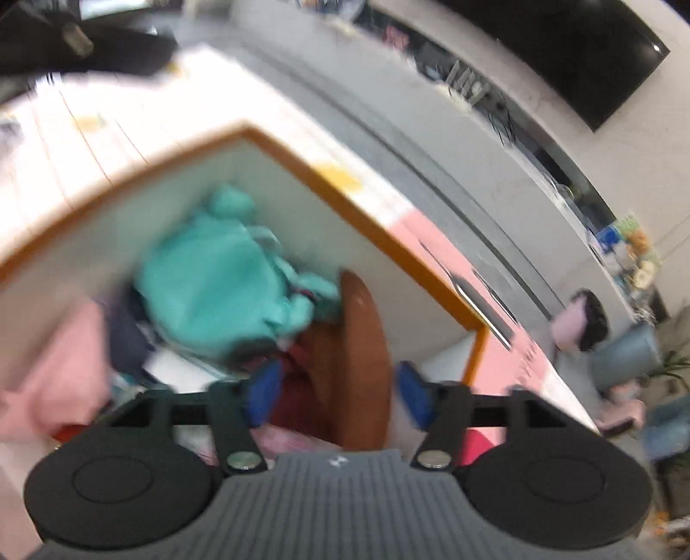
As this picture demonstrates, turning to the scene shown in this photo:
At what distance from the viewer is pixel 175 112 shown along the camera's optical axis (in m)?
0.33

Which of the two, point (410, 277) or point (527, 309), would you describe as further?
point (527, 309)

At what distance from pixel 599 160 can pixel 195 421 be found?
1.76 meters

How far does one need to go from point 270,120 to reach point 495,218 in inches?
51.33

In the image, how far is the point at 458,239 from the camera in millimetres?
1154

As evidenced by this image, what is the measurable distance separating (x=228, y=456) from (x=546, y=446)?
0.07 meters

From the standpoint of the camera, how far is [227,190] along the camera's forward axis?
22.9 cm

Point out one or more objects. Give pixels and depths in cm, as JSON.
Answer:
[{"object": "dark navy cloth", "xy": [125, 340], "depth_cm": 17.4}, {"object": "teal plush", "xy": [216, 284], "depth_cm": 18.7}]

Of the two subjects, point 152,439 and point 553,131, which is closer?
point 152,439

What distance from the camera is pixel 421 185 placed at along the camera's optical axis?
123.7cm

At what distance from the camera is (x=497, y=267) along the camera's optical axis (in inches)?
46.46

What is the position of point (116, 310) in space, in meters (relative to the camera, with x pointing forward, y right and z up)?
(0.178, -0.149, -0.014)

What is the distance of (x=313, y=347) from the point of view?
0.735 feet

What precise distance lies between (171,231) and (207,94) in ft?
0.96

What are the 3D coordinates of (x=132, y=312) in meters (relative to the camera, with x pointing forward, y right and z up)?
(0.187, -0.141, -0.015)

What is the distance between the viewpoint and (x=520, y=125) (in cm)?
127.5

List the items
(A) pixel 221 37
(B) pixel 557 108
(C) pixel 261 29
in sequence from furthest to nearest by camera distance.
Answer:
(C) pixel 261 29 > (A) pixel 221 37 > (B) pixel 557 108

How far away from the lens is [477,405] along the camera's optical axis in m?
0.09
